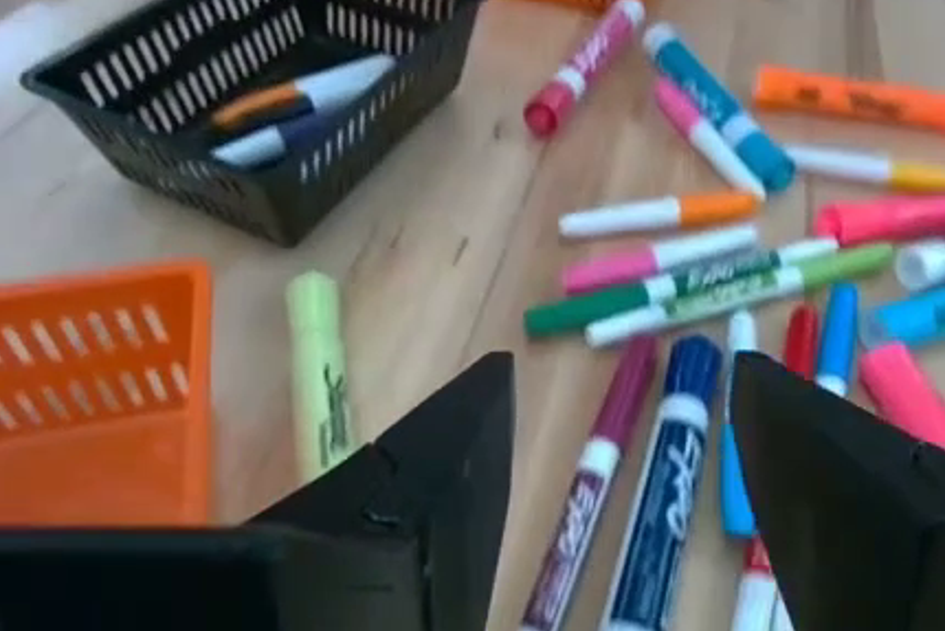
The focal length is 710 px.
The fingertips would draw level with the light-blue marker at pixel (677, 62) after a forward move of 279 mm.
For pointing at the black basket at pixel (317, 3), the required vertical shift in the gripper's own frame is up.
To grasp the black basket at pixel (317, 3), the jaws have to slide left.
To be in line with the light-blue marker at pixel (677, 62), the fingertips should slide 47 mm to the right.
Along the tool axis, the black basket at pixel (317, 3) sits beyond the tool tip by 285 mm.
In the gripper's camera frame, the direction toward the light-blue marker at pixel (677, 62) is up.
